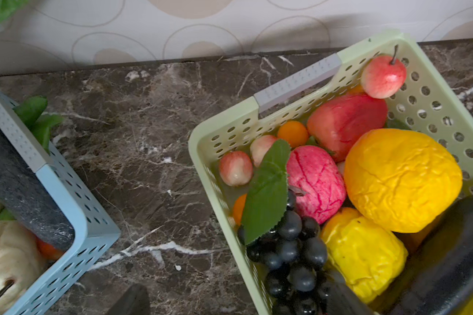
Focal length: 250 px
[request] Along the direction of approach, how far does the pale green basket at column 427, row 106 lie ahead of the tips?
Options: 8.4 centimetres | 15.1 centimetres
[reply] 15.1 centimetres
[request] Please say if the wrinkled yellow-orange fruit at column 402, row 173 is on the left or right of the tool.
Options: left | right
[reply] right
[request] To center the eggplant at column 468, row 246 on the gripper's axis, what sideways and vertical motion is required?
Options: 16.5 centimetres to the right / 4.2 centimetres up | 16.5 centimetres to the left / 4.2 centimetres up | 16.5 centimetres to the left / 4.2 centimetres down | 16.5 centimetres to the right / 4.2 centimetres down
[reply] 16.5 centimetres to the right / 4.2 centimetres down
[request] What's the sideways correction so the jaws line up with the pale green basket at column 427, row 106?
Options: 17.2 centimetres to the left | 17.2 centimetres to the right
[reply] 17.2 centimetres to the right
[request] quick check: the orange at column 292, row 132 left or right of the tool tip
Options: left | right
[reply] right
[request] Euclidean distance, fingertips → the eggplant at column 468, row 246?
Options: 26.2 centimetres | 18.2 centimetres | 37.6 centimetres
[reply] 18.2 centimetres
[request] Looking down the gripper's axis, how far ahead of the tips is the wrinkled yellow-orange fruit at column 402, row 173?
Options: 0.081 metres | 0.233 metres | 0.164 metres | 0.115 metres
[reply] 0.081 metres
